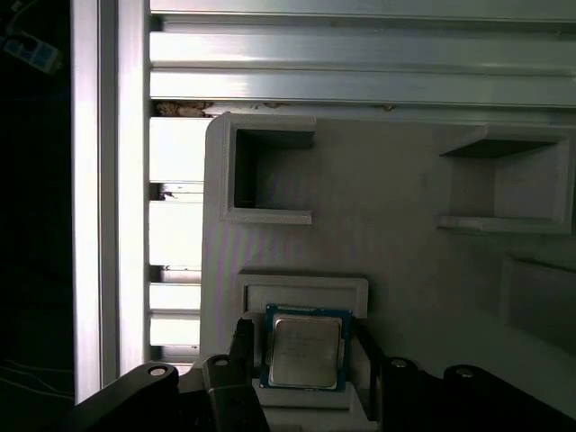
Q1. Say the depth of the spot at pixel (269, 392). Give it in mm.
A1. It's 160 mm away.

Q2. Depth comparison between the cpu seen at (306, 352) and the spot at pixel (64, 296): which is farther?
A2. the spot at pixel (64, 296)

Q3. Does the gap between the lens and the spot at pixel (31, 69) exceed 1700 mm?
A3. no

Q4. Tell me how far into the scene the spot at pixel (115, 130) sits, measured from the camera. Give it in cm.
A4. I'd say 17.2 cm.

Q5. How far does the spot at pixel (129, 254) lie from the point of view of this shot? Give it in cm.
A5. Maybe 17.4 cm.

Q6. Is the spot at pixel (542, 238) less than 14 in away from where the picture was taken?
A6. yes

